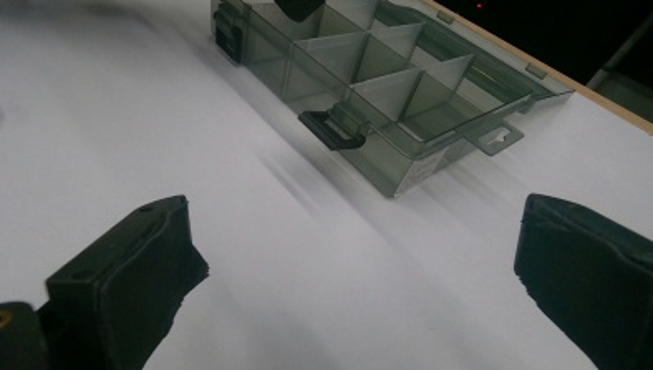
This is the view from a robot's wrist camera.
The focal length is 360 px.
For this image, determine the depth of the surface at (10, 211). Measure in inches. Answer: 5.4 in
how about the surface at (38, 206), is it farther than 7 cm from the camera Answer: Yes
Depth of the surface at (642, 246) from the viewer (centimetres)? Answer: 6.2 cm
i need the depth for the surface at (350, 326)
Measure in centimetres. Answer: 14.1 cm
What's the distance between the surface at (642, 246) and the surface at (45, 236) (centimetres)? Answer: 17.7 cm
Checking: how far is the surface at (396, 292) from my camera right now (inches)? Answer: 6.2 in
